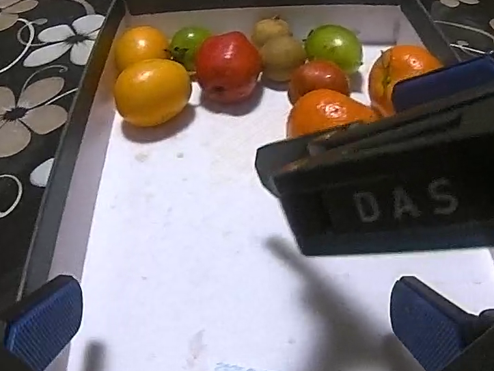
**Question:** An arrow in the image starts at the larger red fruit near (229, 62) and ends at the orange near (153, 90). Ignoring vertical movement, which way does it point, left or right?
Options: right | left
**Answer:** left

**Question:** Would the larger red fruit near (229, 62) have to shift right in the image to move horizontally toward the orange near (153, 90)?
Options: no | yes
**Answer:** no

